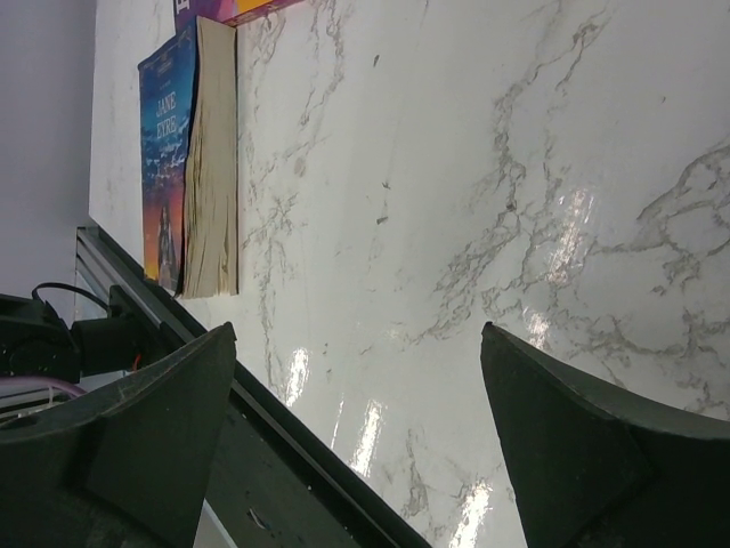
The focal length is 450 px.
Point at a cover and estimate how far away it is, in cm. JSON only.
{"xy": [168, 71], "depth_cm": 37.0}
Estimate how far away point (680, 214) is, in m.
0.15
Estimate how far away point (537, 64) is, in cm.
18.2
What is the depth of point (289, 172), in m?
0.31
